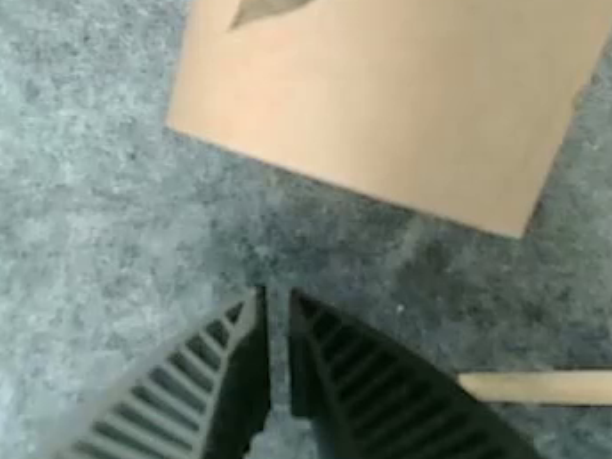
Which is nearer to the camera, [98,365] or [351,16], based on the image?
[351,16]

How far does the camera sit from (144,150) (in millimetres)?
123

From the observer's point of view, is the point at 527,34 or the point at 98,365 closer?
the point at 527,34

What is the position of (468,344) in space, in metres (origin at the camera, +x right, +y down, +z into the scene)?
(0.025, 0.018, 0.126)

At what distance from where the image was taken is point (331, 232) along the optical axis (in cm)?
12.4

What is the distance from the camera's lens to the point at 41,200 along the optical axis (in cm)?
12.3

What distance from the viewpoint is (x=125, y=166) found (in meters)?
0.123

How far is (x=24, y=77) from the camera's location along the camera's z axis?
12.2cm

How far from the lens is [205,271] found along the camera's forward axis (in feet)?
0.406

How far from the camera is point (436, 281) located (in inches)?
4.94

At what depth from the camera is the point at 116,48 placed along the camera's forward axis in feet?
0.400

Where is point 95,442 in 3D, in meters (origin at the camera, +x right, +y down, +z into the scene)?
(-0.023, 0.023, 0.092)

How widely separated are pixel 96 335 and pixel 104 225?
1.6cm

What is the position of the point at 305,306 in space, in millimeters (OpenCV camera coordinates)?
(0, 11, 116)

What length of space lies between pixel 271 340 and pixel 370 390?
0.030 meters

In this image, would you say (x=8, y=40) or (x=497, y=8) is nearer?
(x=497, y=8)

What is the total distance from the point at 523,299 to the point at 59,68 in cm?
7.9

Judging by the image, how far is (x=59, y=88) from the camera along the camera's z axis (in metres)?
0.122

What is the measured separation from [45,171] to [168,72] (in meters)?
0.023

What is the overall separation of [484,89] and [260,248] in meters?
0.056

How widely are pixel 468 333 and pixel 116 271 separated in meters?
0.054
